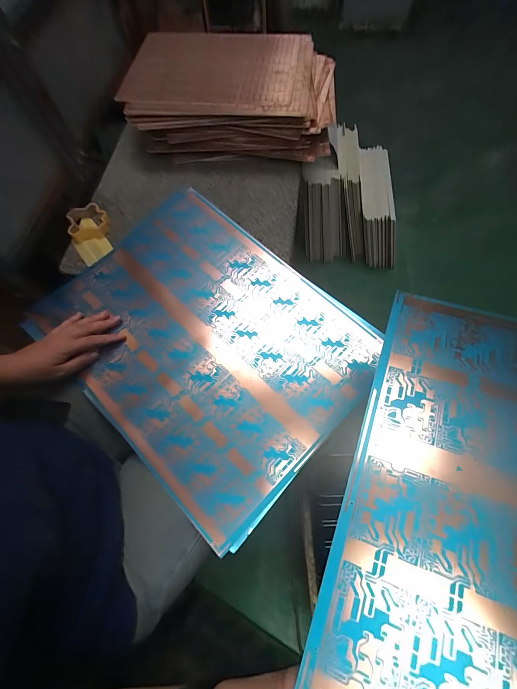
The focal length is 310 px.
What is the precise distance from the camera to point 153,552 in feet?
1.247

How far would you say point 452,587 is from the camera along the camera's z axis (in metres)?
0.214

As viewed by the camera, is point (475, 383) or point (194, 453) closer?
point (475, 383)

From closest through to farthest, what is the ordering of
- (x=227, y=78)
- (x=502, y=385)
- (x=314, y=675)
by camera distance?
(x=314, y=675)
(x=502, y=385)
(x=227, y=78)

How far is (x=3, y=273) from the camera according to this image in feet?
1.508

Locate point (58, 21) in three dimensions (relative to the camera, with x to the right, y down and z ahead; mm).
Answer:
(-352, -567, 560)

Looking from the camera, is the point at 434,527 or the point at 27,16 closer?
the point at 434,527

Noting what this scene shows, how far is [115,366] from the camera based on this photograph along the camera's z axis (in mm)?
482

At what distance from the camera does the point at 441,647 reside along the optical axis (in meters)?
0.199

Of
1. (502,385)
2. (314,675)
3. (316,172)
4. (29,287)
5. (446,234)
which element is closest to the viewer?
(314,675)

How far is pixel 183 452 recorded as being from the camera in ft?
1.394

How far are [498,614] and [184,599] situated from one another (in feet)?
2.445

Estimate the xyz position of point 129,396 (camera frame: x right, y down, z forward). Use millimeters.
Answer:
(-193, 79, 460)

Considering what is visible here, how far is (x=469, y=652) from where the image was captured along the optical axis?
19.5 centimetres

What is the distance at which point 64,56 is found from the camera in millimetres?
605

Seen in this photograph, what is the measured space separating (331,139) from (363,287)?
0.533 m

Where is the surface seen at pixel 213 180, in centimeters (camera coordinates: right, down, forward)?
(-9.3, -33.7, 64.2)

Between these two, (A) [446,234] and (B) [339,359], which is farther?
(A) [446,234]

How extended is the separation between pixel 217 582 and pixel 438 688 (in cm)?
66.0

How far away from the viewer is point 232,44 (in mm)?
607

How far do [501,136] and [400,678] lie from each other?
1667 millimetres

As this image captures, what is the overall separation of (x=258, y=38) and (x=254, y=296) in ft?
1.727

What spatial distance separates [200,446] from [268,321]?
8.55 inches
